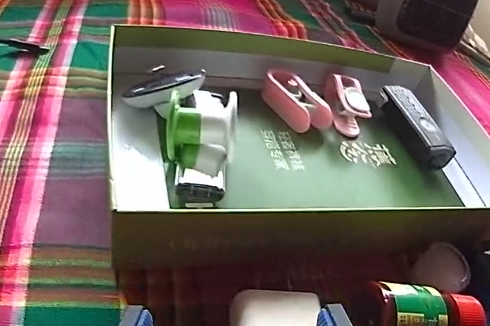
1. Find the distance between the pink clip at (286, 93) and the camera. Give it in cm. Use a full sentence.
Looking through the camera, the pink clip at (286, 93) is about 23.7 centimeters away.
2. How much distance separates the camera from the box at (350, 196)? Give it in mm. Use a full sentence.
The distance from the camera to the box at (350, 196) is 217 millimeters.
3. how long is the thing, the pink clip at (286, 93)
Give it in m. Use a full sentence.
Along its longest axis, the pink clip at (286, 93) measures 0.048 meters.
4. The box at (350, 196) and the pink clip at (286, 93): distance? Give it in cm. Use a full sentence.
As the crow flies, the box at (350, 196) to the pink clip at (286, 93) is 7.2 centimeters.
